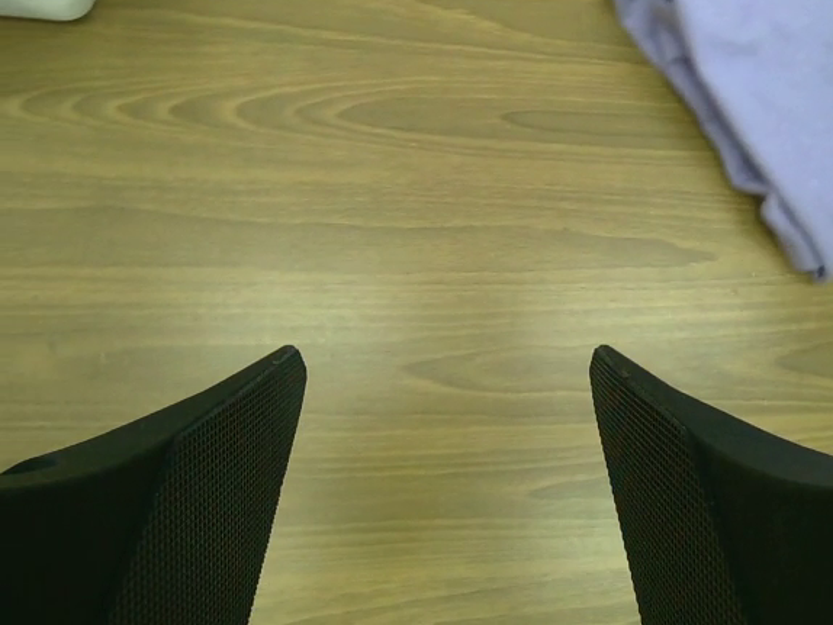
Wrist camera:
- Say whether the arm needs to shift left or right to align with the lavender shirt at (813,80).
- To center on the lavender shirt at (813,80), the arm must translate right.
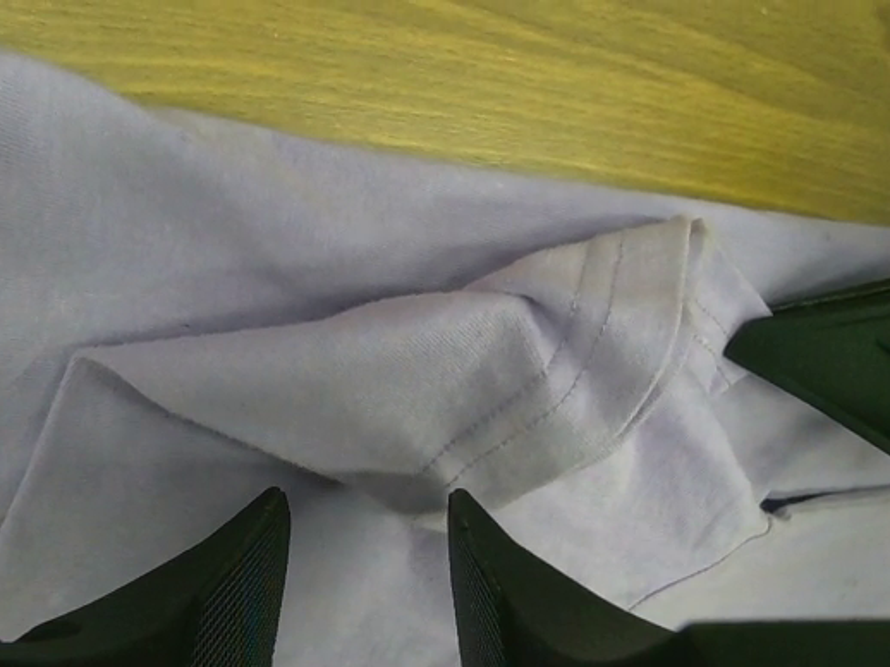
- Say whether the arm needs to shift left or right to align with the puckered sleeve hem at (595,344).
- To center on the puckered sleeve hem at (595,344), the arm must translate right.
